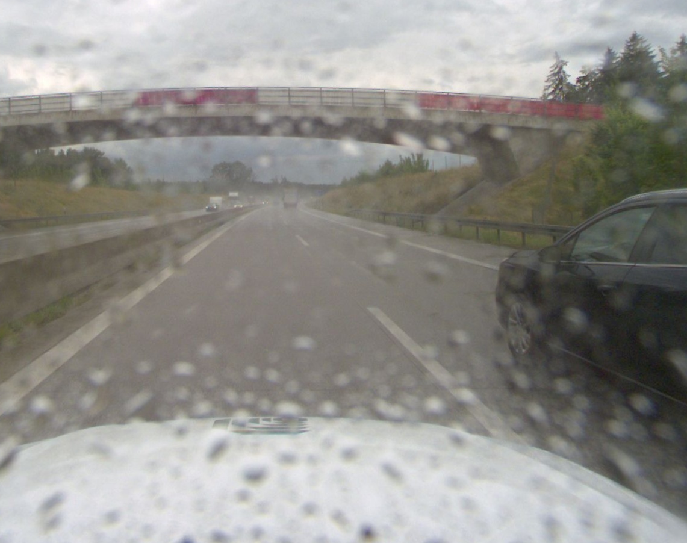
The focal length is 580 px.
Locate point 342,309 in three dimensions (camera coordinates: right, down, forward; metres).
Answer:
(-0.07, 0.50, 8.25)

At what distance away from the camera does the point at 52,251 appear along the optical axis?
8.73m

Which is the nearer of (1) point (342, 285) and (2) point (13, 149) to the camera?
(1) point (342, 285)

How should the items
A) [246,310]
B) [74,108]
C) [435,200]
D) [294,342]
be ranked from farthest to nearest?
[435,200] → [74,108] → [246,310] → [294,342]

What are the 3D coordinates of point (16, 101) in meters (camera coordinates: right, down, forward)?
(-20.71, -10.46, 33.27)

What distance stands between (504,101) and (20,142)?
3153 cm

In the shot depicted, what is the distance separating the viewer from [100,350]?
5901 mm

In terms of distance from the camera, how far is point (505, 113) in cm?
3716

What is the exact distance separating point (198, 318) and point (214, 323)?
344 mm

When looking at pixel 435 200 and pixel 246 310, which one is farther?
pixel 435 200

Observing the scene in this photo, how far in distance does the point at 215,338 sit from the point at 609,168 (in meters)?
17.2

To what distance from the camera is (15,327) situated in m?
6.42

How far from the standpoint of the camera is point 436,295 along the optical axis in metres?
9.53

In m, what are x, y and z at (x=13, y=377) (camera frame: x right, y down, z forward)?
(-2.92, 0.93, 4.91)

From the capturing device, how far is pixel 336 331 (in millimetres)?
6929

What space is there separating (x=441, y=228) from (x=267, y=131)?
1412 cm

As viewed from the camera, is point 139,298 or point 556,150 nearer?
point 139,298

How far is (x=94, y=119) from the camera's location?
3384cm

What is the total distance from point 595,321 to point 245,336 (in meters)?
3.54

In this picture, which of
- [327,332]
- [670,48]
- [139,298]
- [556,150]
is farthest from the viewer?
[556,150]

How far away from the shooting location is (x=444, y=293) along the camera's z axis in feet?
32.5

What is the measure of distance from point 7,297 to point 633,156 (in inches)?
723

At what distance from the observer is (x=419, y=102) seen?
36.7 m
